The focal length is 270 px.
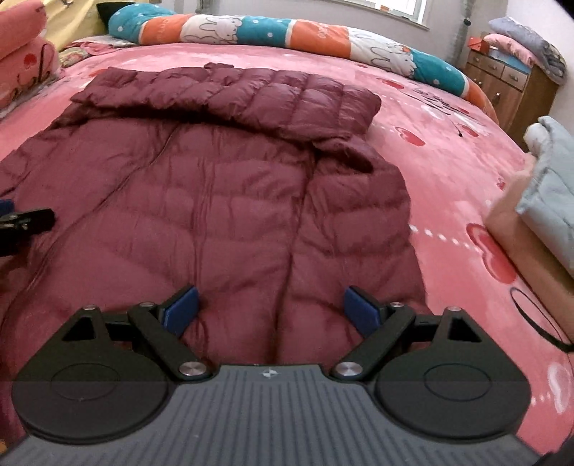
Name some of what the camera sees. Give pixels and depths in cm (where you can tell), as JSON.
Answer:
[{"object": "striped bolster", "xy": [323, 39], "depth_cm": 81.4}, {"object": "wooden dresser", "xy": [513, 90]}]

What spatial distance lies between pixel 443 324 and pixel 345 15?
236.3 cm

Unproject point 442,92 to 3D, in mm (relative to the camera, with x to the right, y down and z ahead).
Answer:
(604, -519, 749)

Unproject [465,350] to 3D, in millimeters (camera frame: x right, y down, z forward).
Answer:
(52, 33, 55)

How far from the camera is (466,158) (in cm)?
36.5

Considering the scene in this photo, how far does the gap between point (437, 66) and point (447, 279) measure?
101.5 centimetres

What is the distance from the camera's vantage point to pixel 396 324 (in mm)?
77

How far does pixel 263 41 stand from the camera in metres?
0.824

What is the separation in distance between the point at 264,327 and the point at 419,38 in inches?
96.53

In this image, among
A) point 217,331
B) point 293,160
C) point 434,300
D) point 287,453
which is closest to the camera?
point 287,453

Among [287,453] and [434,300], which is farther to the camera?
[434,300]

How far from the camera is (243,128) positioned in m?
0.297

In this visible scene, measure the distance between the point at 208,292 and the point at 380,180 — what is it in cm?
15.6

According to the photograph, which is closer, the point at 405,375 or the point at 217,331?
the point at 405,375

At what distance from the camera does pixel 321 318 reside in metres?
0.146

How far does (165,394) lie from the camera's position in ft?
0.154

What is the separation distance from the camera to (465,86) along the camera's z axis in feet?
2.483

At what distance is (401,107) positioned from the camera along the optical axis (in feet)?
1.563
